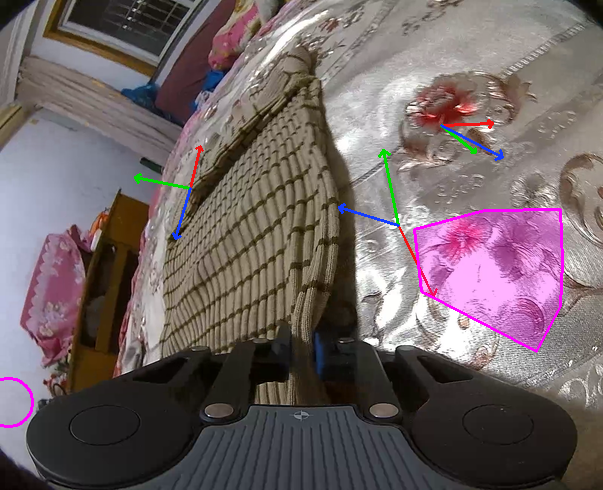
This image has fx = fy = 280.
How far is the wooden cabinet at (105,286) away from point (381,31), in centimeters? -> 162.5 cm
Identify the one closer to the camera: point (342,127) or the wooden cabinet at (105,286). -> Point (342,127)
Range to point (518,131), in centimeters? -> 10.5 cm
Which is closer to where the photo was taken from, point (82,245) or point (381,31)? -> Point (381,31)
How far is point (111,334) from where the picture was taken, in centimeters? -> 116.6 cm
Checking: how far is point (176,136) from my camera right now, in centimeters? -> 216.5 cm
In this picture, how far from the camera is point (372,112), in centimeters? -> 19.2 cm
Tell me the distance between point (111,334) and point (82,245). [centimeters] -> 75.7 cm
